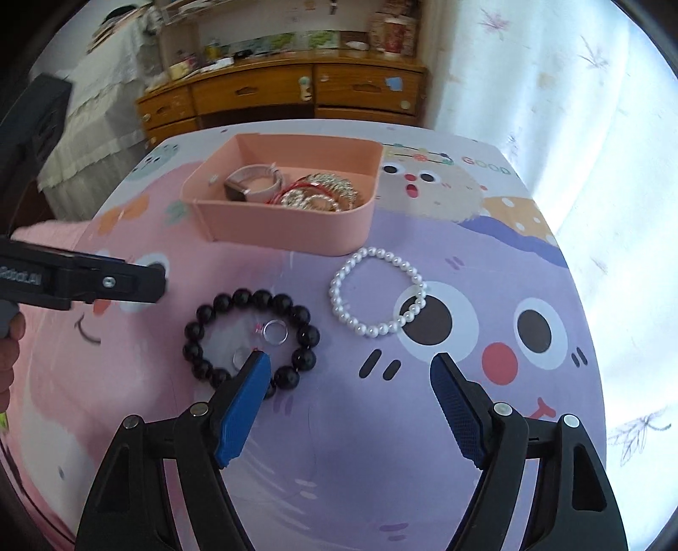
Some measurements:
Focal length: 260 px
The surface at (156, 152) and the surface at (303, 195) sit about 0.396 meters from each other.
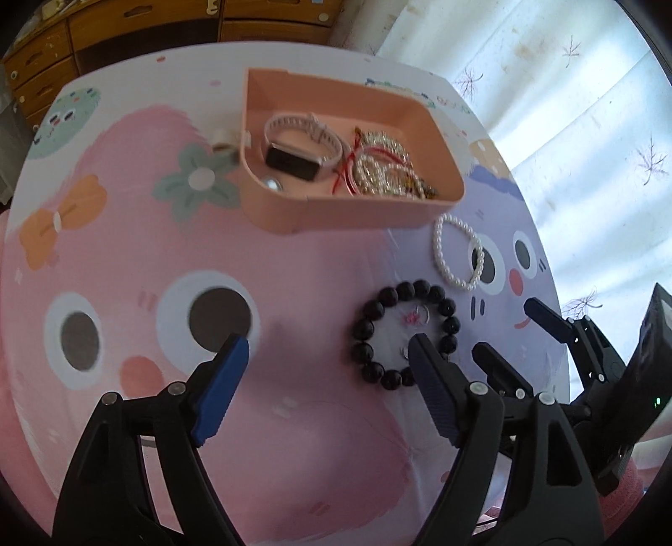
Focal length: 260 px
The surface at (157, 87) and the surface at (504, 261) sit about 0.437 meters from each other.
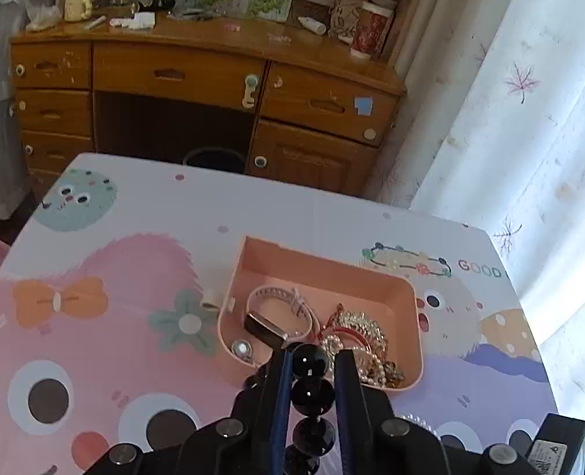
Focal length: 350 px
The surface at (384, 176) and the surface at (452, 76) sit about 0.345 meters from each other.
